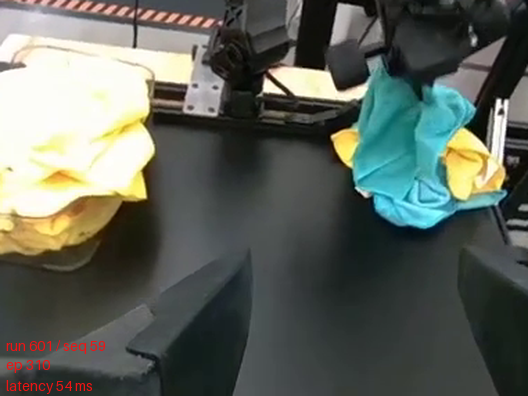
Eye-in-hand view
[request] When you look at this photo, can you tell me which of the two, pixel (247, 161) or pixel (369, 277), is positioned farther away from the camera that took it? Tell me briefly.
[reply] Probably pixel (247, 161).
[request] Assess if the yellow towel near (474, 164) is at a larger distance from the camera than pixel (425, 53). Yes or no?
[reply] yes
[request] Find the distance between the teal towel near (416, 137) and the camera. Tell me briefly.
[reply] Approximately 0.558 m.
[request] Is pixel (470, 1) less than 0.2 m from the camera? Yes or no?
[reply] no
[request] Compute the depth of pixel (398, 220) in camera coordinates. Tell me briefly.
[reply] Pixel (398, 220) sits about 0.561 m away.
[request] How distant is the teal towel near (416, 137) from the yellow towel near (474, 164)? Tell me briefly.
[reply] My estimate is 0.094 m.
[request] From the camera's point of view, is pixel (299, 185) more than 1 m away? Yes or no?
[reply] no
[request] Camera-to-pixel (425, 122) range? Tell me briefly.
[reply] Its depth is about 0.549 m.
